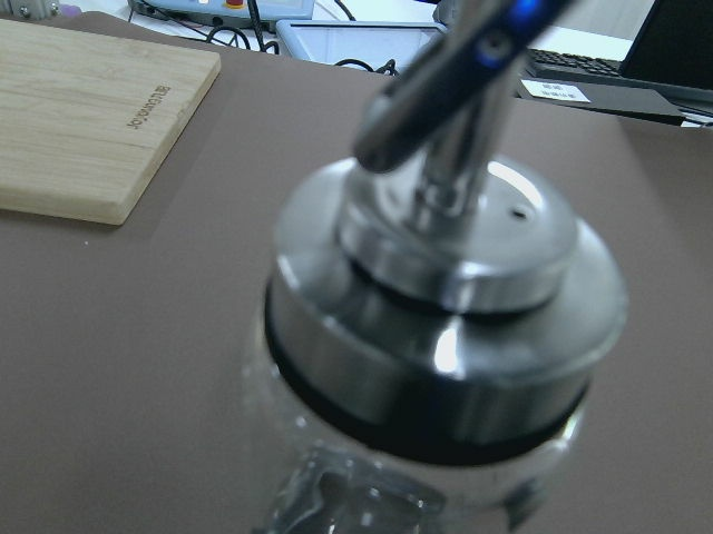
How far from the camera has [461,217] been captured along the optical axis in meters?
0.068

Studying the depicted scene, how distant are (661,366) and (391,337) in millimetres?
284

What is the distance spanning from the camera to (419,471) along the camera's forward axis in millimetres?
126

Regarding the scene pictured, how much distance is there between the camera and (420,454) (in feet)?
0.216

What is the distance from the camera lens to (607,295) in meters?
0.075

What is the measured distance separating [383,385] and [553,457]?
208 millimetres

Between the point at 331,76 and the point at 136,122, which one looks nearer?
the point at 136,122

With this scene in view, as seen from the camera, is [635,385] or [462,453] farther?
[635,385]

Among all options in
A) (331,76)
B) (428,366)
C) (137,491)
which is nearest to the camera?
(428,366)

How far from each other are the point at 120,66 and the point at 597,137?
435 mm

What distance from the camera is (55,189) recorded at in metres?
0.300

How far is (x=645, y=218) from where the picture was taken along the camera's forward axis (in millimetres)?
400

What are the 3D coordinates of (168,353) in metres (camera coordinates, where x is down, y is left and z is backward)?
(0.042, 0.091, -0.247)

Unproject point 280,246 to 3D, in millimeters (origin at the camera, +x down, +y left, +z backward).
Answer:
(-3, 11, -70)

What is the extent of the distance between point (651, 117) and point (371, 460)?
2.290 feet

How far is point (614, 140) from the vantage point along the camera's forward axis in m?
0.495

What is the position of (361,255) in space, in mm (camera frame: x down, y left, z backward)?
(-1, 0, -67)

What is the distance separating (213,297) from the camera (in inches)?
10.90

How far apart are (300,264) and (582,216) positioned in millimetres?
369

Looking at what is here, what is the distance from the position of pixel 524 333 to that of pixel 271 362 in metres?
0.039

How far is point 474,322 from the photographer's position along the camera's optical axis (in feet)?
0.210

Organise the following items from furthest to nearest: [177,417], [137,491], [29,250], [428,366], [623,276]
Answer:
[623,276], [29,250], [177,417], [137,491], [428,366]

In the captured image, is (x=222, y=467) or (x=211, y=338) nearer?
(x=222, y=467)
